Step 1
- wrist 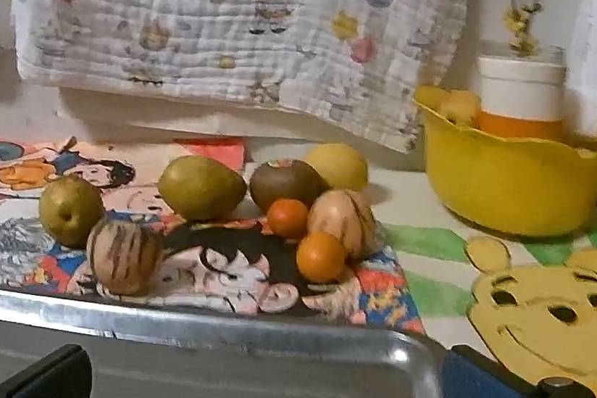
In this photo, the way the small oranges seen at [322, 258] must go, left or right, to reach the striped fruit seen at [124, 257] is left.
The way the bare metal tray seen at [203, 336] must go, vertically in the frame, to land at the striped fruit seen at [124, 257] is up.
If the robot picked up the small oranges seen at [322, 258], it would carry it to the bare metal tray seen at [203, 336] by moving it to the left in the frame.
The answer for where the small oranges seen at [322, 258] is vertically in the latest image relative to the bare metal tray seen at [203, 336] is up.
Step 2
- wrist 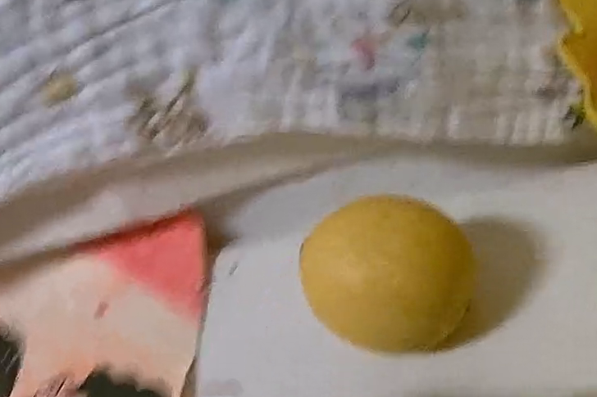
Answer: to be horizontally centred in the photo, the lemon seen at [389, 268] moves left.
